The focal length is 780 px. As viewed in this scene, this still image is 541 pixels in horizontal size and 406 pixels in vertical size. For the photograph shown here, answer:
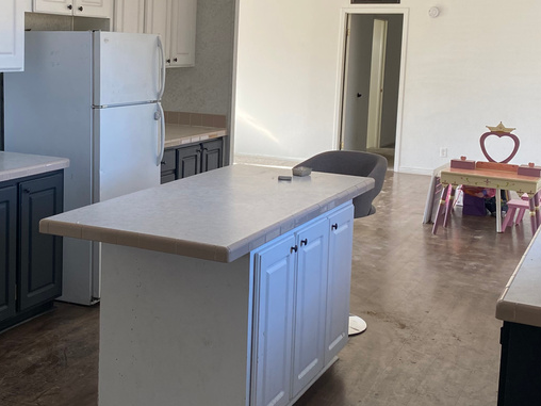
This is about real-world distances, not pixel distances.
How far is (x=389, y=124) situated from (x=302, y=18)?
8.93ft

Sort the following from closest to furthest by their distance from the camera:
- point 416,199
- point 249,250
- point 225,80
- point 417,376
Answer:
point 249,250 → point 417,376 → point 225,80 → point 416,199

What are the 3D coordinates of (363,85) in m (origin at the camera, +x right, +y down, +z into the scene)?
(1.28, -1.63, 11.03)

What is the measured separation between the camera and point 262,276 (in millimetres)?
2840

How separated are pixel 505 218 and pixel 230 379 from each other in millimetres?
4956

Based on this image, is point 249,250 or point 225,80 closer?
point 249,250

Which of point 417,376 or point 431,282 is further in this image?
point 431,282

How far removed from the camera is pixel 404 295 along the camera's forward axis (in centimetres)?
507

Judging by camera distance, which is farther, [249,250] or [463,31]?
[463,31]

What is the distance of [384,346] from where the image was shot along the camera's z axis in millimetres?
4195

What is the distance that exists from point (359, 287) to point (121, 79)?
2020mm

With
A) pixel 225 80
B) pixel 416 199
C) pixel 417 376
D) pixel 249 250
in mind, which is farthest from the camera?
pixel 416 199

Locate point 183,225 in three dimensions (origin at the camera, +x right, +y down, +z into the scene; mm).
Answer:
(-304, 78, 2742)

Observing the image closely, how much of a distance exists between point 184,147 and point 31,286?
5.73 ft

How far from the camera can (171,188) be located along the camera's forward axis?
11.4 ft

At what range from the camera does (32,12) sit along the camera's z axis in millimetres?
4238

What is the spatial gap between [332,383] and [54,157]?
1.92 metres

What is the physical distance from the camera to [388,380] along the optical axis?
12.4 feet

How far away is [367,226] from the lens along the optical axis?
22.7 ft

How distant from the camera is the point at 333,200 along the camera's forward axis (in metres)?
3.43

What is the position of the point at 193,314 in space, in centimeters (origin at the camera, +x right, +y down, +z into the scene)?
(-28, 40, 285)

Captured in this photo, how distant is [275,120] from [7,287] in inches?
274

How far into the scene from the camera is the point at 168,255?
2838 millimetres
